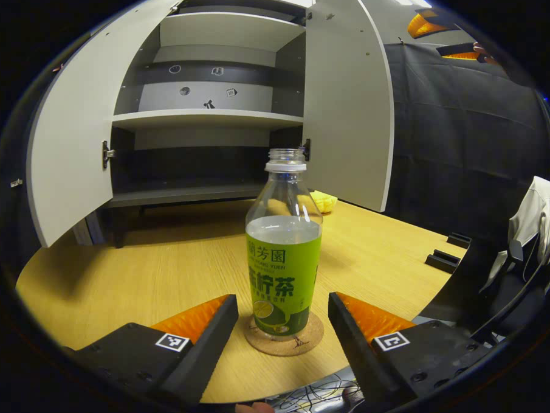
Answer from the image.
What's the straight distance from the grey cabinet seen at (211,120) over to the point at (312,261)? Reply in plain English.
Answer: About 44.9 cm.
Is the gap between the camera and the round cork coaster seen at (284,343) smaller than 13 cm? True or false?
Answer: false
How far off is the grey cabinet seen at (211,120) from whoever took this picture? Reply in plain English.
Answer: Roughly 42.8 cm from the viewpoint.
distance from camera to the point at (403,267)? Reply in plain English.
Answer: Maybe 33.3 cm.
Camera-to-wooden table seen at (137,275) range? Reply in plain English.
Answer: Approximately 27.4 cm.
